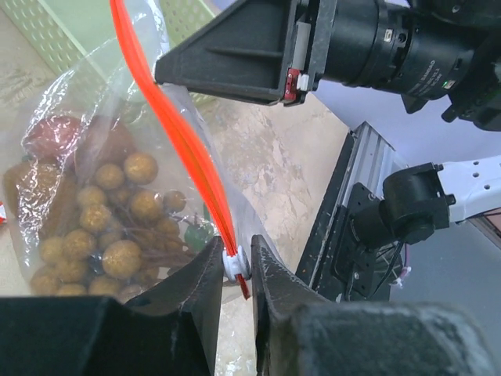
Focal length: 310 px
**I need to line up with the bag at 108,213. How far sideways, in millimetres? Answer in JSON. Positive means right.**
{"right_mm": -113}

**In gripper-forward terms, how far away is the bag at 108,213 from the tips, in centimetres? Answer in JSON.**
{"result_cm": 7.6}

